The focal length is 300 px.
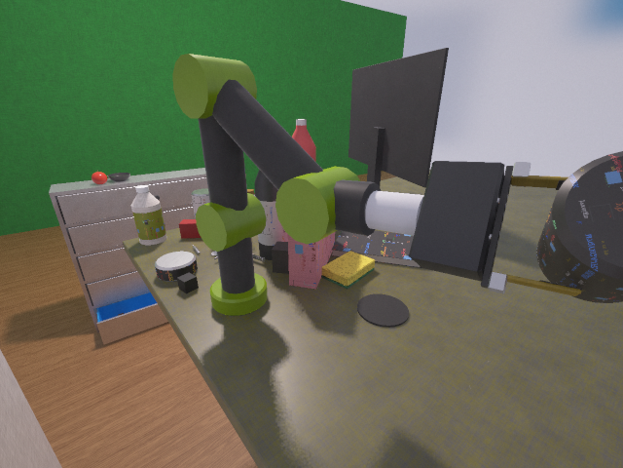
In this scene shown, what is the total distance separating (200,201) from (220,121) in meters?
0.51

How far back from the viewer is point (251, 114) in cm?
39.8

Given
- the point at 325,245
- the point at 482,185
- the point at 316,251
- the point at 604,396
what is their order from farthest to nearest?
the point at 325,245 → the point at 316,251 → the point at 604,396 → the point at 482,185

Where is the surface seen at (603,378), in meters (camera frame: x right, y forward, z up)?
(0.410, 0.426, -0.203)

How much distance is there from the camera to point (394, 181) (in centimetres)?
149.7

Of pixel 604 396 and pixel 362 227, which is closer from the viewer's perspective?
pixel 362 227

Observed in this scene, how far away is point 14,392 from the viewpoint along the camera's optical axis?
0.75 metres

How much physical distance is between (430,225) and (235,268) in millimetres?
355

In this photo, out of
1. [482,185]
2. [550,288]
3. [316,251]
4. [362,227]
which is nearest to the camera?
[550,288]

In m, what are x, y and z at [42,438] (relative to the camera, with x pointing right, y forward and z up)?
(-0.752, 0.847, -0.569)

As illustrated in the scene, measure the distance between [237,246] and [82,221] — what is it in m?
1.39

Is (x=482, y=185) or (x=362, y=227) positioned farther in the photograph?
(x=362, y=227)

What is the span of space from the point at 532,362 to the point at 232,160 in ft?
1.79

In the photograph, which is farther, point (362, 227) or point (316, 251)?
point (316, 251)

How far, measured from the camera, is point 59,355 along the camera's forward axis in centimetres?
155.2

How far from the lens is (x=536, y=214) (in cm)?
105.6

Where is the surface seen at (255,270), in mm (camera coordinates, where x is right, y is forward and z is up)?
(-129, 699, -84)

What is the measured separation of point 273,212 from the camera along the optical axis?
27.35 inches

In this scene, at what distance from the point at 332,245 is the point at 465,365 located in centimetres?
41.0

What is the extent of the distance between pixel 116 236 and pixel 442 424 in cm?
171.7

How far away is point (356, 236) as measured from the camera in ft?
2.74

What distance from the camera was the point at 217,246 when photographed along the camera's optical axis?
502 millimetres

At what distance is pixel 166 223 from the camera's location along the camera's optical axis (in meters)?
1.72
